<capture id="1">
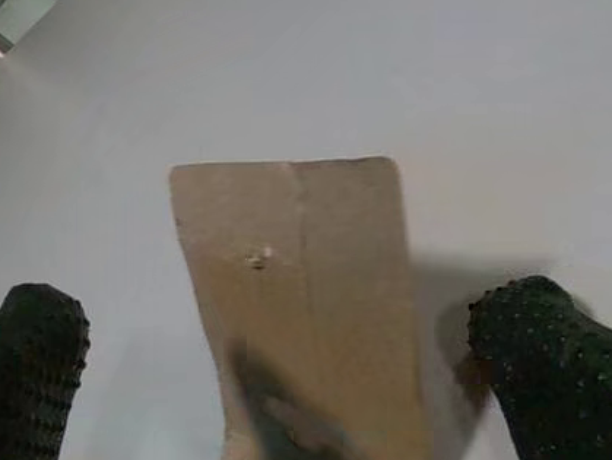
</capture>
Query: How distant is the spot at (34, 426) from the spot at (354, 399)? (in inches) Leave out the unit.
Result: 2
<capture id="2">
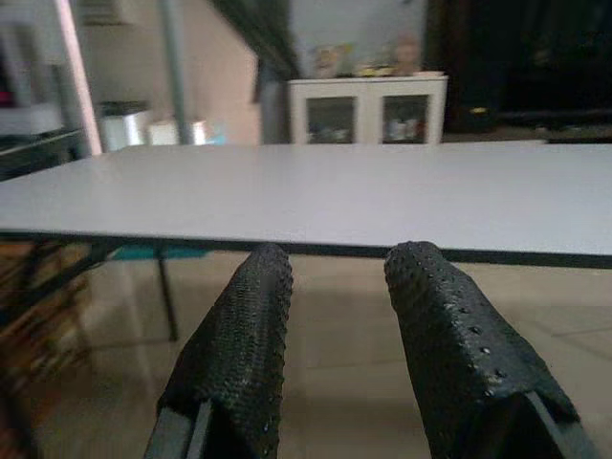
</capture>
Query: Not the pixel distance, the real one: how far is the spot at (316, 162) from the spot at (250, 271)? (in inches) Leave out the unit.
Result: 31
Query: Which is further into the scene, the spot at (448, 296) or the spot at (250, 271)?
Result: spot at (250, 271)
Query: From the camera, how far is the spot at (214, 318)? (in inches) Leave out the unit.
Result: 3
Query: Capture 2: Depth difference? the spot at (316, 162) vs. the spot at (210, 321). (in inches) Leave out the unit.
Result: 32
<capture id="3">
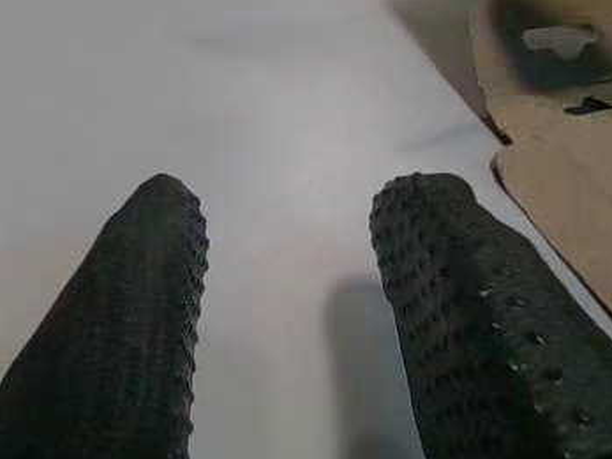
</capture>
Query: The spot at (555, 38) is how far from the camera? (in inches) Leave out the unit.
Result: 8
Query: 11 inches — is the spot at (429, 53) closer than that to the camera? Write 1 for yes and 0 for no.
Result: 1
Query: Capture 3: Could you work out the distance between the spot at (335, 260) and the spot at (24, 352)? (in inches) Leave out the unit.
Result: 3
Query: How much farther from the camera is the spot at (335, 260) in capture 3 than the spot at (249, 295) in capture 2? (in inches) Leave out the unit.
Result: 3
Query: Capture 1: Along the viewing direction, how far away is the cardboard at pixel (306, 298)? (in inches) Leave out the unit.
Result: 4
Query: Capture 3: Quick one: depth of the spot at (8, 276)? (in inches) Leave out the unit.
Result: 5
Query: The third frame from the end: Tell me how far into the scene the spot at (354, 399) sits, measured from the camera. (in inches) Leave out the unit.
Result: 4
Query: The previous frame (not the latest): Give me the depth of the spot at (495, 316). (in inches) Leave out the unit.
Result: 3
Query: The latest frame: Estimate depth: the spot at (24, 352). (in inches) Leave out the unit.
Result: 3
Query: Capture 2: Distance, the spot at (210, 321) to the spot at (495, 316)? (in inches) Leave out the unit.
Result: 2
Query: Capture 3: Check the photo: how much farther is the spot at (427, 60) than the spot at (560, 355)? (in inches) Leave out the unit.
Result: 5
